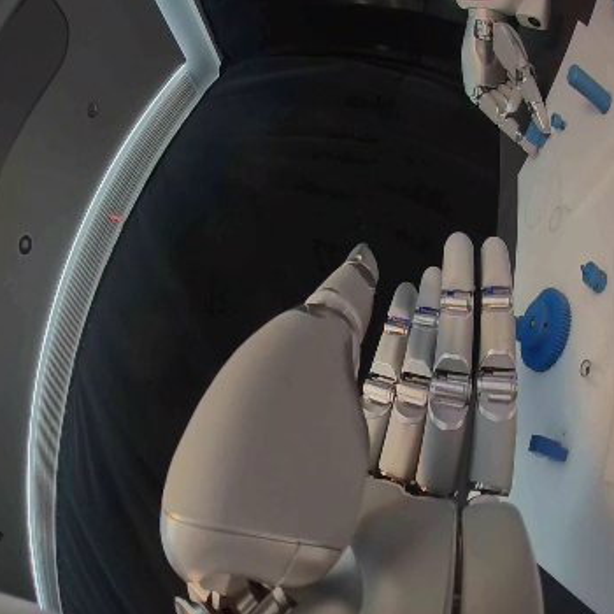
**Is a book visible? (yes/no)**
no

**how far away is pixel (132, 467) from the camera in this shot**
681 millimetres, roughly.

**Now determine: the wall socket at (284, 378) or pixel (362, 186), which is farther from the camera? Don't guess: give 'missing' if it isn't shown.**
missing

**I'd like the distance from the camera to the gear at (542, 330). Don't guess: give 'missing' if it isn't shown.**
About 139 millimetres from the camera.

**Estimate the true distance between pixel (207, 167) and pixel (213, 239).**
It comes to 293 millimetres.

